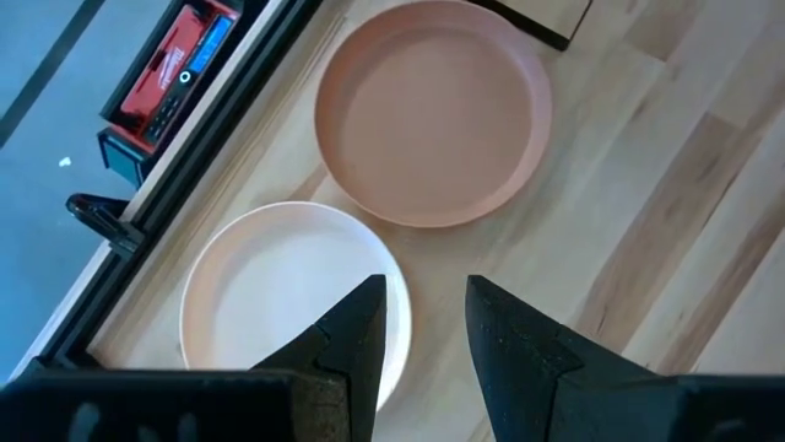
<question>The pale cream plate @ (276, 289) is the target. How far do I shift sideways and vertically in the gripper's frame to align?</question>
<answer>The alignment correction needed for the pale cream plate @ (276, 289) in the gripper's frame is 11.0 centimetres to the left and 10.9 centimetres down.</answer>
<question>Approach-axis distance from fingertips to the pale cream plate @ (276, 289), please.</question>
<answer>19.7 centimetres.</answer>
